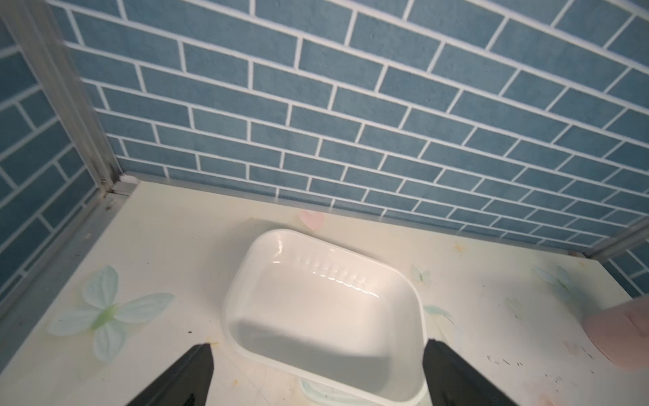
* **gap fingertips the storage box located at (322, 316):** 0.26 m
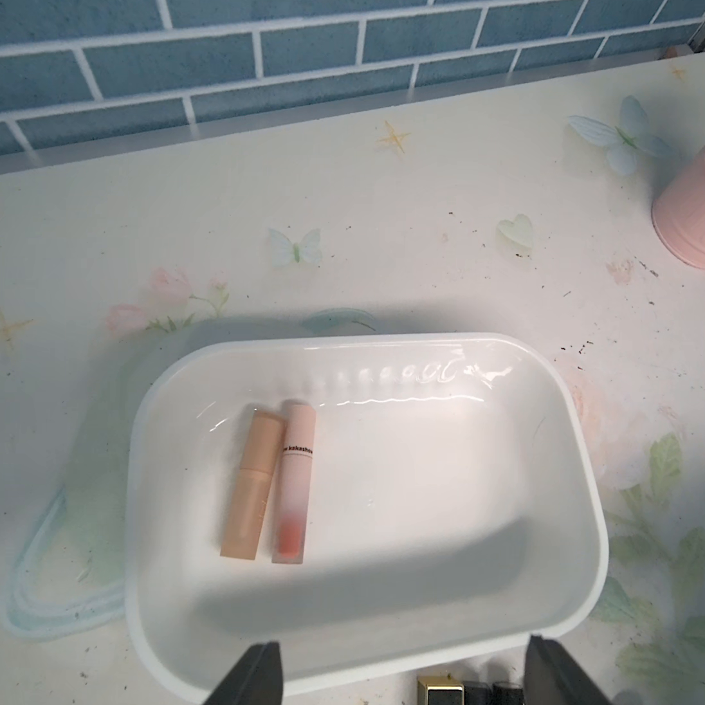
* **gap fingertips the storage box located at (433, 485):** 0.20 m
